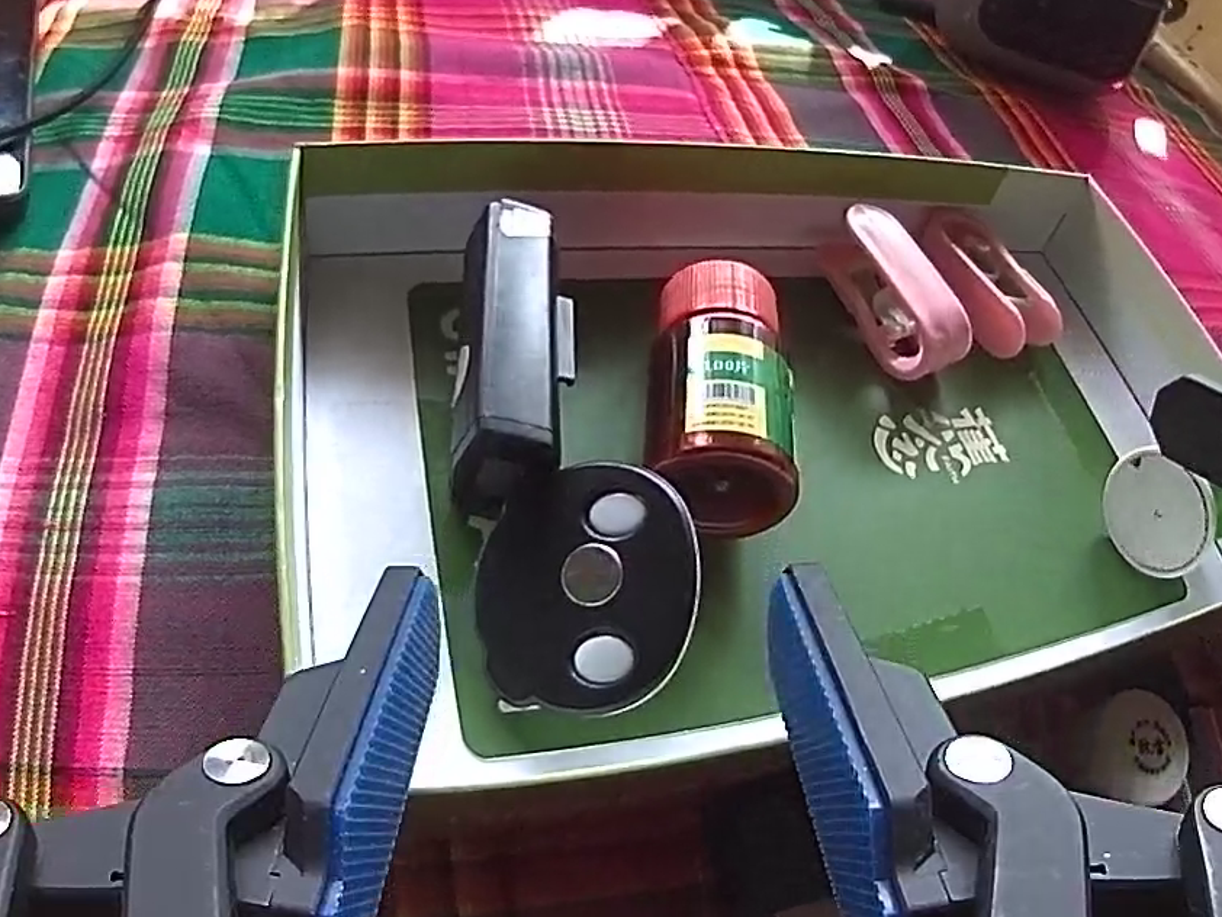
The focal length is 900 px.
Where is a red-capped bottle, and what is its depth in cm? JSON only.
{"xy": [720, 389], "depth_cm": 17.1}
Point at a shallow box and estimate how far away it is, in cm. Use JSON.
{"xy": [369, 186], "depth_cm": 20.8}
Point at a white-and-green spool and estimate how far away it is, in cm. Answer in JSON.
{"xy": [1160, 512], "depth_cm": 19.2}
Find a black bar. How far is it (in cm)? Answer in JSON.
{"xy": [510, 346], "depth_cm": 17.6}
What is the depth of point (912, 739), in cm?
8.1
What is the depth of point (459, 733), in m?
0.147
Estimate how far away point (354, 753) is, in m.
0.080
